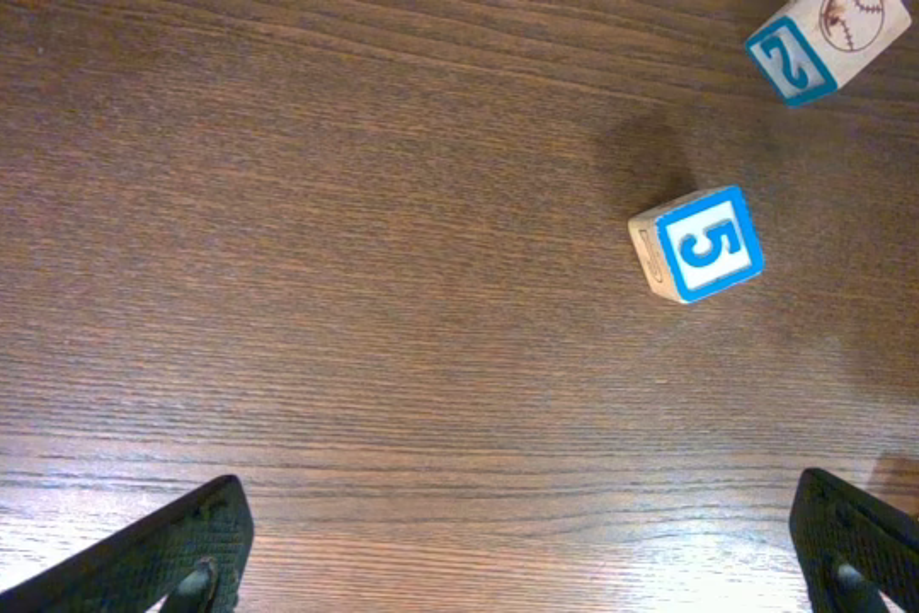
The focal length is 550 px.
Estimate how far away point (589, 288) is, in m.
0.206
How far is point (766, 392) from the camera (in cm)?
21.8
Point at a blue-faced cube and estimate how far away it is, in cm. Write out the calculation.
Location: (691, 235)
Opposite edges: (642, 267), (752, 225)
Size in pixels = √((752 - 642)² + (267 - 225)²) = 118 px
Actual size ≈ 3.9 cm
Depth = focal length · actual size / size in pixels = 550 · 3.9 / 118 = 18.2 cm
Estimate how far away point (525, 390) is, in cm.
20.9
